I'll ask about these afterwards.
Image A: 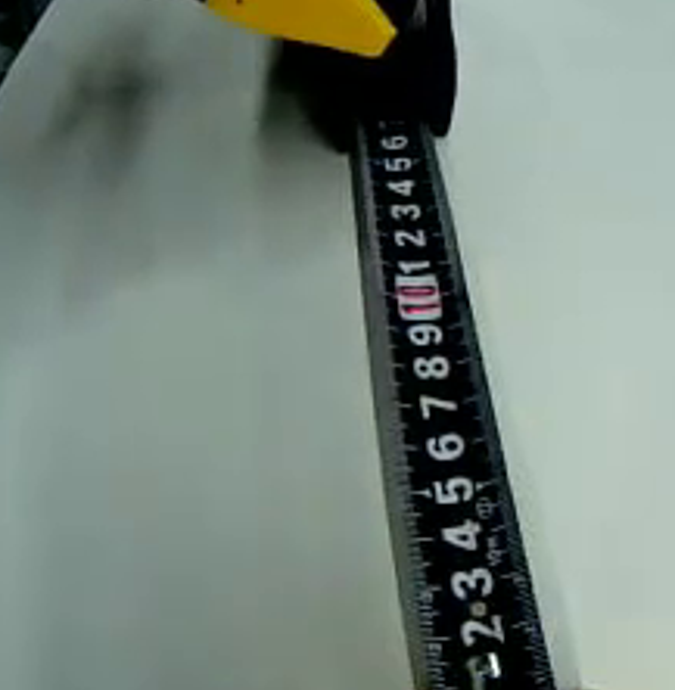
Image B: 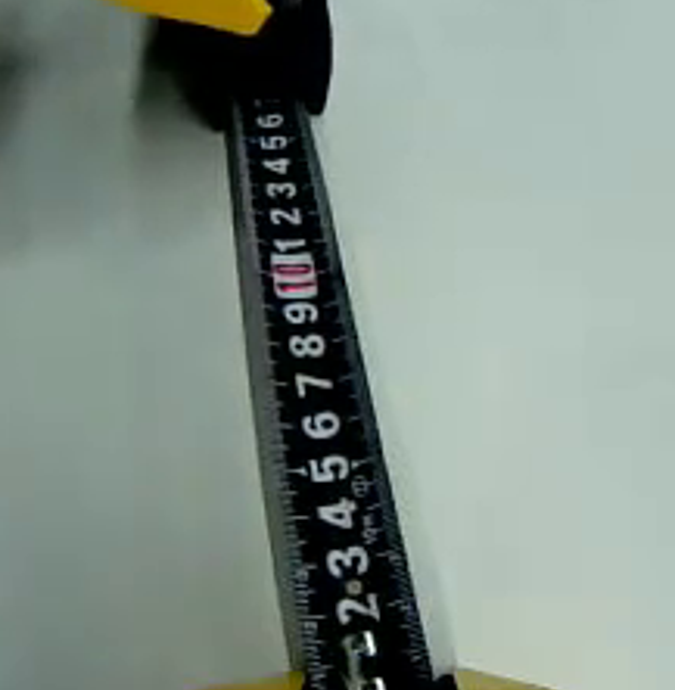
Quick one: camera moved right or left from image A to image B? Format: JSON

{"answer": "right"}

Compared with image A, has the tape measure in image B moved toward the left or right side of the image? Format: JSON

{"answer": "left"}

